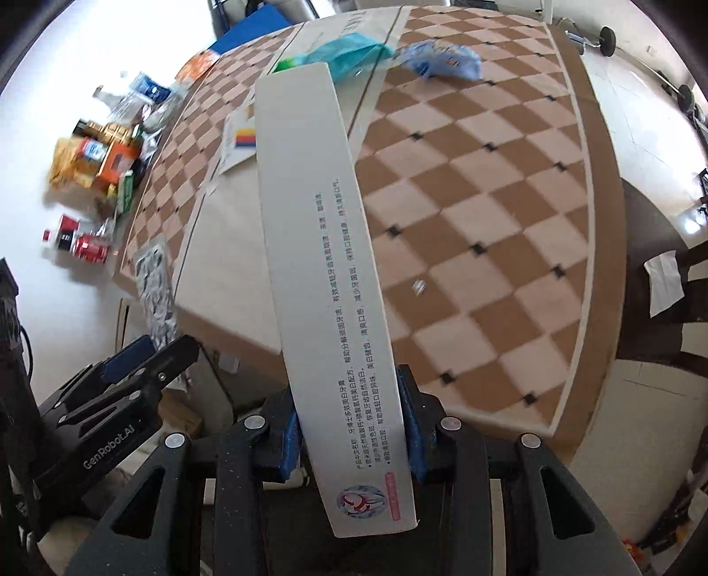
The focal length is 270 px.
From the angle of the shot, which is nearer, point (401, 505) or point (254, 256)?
point (401, 505)

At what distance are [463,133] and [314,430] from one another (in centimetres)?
33.5

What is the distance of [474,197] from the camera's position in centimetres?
25.3

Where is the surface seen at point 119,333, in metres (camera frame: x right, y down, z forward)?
(-0.873, 0.127, 0.739)

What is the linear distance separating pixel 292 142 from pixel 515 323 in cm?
23.8

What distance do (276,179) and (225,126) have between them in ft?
1.54

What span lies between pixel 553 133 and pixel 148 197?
2.568 feet

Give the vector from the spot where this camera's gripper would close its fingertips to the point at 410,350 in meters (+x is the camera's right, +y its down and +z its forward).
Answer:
(0.054, 0.011, 0.122)

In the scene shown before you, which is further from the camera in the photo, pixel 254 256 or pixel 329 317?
pixel 254 256

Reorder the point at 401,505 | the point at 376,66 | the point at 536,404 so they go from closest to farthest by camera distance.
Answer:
the point at 401,505 < the point at 536,404 < the point at 376,66

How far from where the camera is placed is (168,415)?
0.62 metres

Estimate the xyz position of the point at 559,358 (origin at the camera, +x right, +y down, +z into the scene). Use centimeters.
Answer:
(20.3, 5.7, 20.6)

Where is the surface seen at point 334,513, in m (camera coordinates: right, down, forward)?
(-0.007, 0.087, 0.086)

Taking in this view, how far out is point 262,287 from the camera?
1.063ft

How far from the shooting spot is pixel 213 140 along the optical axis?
417 mm

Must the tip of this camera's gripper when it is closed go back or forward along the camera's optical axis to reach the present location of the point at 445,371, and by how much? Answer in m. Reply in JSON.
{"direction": "forward", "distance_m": 0.110}

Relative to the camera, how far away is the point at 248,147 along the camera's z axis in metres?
0.37

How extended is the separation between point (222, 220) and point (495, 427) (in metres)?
0.44

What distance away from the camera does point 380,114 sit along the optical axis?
0.992ft

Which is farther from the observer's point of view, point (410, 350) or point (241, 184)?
point (241, 184)

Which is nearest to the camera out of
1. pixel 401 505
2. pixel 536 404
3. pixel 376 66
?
pixel 401 505

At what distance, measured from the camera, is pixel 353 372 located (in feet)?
0.30

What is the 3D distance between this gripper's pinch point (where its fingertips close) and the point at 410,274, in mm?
159

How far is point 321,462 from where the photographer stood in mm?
87

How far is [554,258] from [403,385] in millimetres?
232

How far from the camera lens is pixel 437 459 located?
6.7 cm

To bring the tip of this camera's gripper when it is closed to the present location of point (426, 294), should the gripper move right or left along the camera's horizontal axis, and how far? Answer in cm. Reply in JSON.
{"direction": "right", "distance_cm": 7.0}
